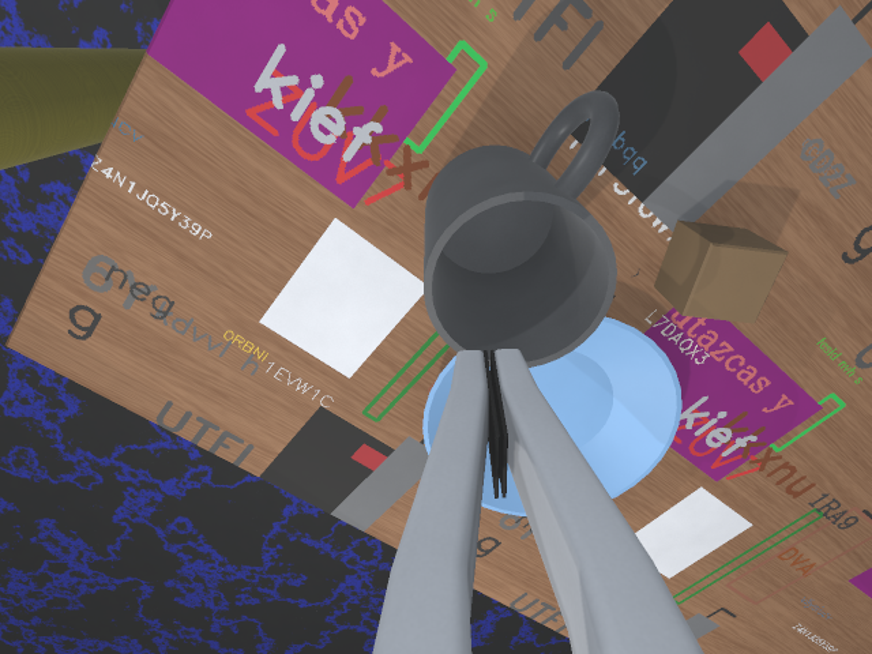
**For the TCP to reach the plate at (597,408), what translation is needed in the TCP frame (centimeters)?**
8.9 right, then 12.7 down, then 14.6 forward

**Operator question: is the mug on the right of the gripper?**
yes

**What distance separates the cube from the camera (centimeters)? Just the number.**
24.8

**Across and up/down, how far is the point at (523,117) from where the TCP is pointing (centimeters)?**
2.7 right, then 4.8 up

